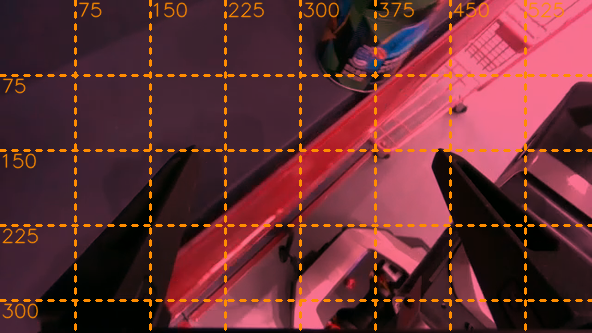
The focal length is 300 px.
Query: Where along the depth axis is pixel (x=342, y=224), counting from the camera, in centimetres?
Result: Roughly 122.7 cm.
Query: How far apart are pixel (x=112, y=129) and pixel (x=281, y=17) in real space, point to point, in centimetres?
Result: Around 16.0 cm.
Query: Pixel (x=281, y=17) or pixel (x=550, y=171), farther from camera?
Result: Pixel (x=550, y=171) is further.
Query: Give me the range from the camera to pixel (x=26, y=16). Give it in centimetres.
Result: The camera is 21.1 cm from pixel (x=26, y=16).
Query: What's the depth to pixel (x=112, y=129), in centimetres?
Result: Roughly 19.5 cm from the viewpoint.
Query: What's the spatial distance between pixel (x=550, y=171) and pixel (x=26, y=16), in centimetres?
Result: Close to 58.9 cm.
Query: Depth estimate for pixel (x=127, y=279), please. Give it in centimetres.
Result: Somewhere near 7.2 cm.
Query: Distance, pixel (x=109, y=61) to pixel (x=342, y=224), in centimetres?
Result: I get 110.3 cm.
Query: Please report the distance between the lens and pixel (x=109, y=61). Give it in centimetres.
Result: The camera is 21.2 cm from pixel (x=109, y=61).
